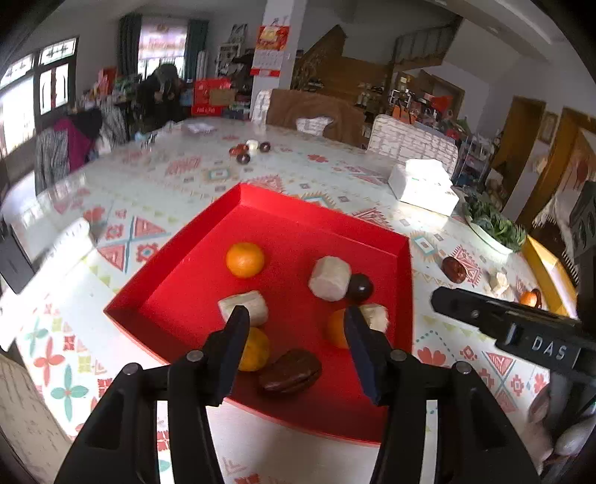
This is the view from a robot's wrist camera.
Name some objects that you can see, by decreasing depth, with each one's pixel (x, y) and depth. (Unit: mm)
red box: [201, 106]; 2154 mm
white patterned chair: [316, 126]; 839 mm
white patterned chair: [390, 137]; 803 mm
dark round ball: [243, 158]; 417 mm
white tissue box: [430, 189]; 389 mm
dark round ball: [360, 287]; 209 mm
orange fruit: [244, 260]; 204 mm
white cylindrical piece: [329, 280]; 201 mm
red tray: [169, 308]; 180 mm
white cylindrical piece: [255, 304]; 173 mm
orange fruit: [335, 329]; 171 mm
orange fruit: [255, 355]; 143 mm
brown oval object: [297, 369]; 139 mm

